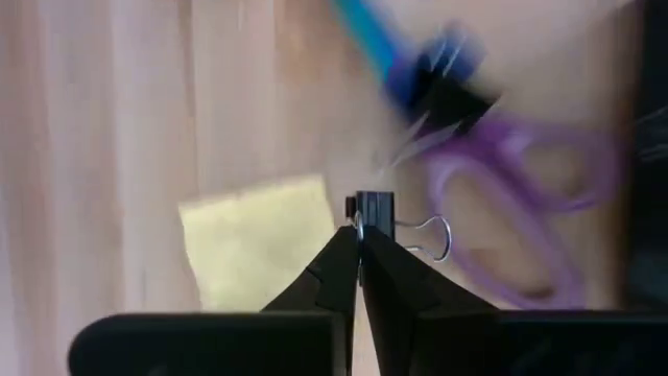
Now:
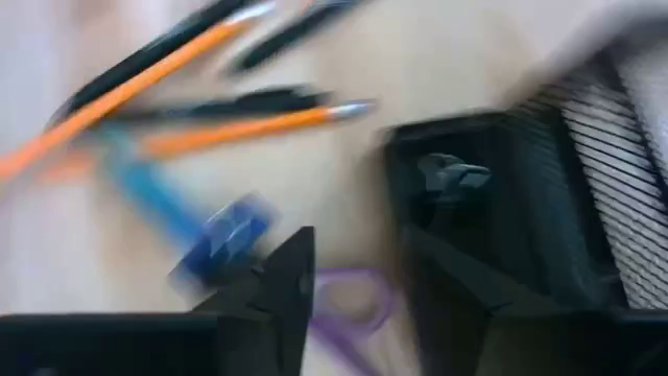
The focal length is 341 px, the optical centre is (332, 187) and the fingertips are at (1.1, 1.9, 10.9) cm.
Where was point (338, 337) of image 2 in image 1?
[533, 203]
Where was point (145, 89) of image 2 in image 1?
out of view
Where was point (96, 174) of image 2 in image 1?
out of view
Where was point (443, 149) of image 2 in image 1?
out of view
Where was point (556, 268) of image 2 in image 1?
out of view
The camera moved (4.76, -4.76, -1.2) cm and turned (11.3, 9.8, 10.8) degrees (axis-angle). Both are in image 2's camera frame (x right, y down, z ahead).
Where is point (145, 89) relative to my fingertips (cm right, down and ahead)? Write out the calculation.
Same point in image 1: out of view, so can't triangulate
Depth by eye ≈ 19.0 cm
Right of the camera = (x - centre x) · depth / focal length = (145 - 332) · 19.0 / 341 = -10.4 cm
Down from the camera = (y - centre y) · depth / focal length = (89 - 187) · 19.0 / 341 = -5.5 cm
Offset = (right, down, depth) - fingertips = (-10.4, -5.5, 19.0) - (1.1, 1.9, 10.9) = (-11.5, -7.4, 8.1) cm
Is that point where the fingertips would close? no
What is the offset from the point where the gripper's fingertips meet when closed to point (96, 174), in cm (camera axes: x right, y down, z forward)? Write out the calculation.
Same point in image 1: out of view, so can't triangulate
Depth by eye ≈ 18.4 cm
Right of the camera ≈ -12.9 cm
Down from the camera ≈ -0.7 cm
Offset = (right, down, depth) - fingertips = (-12.9, -0.7, 18.4) - (1.1, 1.9, 10.9) = (-14.0, -2.6, 7.5) cm
Is that point where the fingertips would close? no
